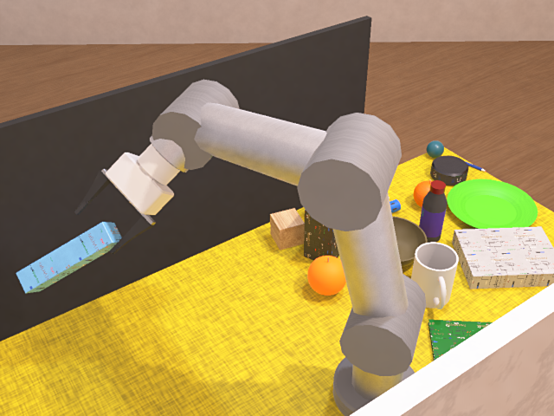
**Question:** Which is the closer of the two, the box at (69, 257) or the block at (286, 229)? Answer in a sentence.
**Answer:** When the box at (69, 257) and the block at (286, 229) are compared by distance to the camera, the closer is the box.

**Question:** depth from camera for the mug at (434, 278)
(Unit: m) Use a full sentence.
**Answer:** The distance between the camera and the mug at (434, 278) comes out to 1.12 meters.

**Question:** Give me the direct distance from the block at (286, 229) to the surface at (89, 275). (Unit: m) Answer in a sentence.
**Answer:** The actual distance between the block at (286, 229) and the surface at (89, 275) is close to 0.58 meters.

**Question:** From the camera, how far is the surface at (289, 221) in m? Answer in a sentence.
**Answer:** The surface at (289, 221) appears at a camera distance of 1.29 meters.

**Question:** Work out how far the surface at (487, 192) is from the camera's viewpoint. (Unit: m) Answer in a sentence.
**Answer:** The distance between the lens and the surface at (487, 192) is 1.44 meters.

**Question:** I'd like to know which is nearer the camera: the surface at (476, 231) or the surface at (258, 74). Answer in a sentence.
**Answer:** In this photo, of the surface at (476, 231) and the surface at (258, 74), the one closer to the camera is the surface at (476, 231).

**Question:** How far is the box at (69, 257) to the mug at (434, 278) in m? Answer in a sentence.
**Answer:** The estimated distance from the mug at (434, 278) to the box at (69, 257) is 0.63 meters.

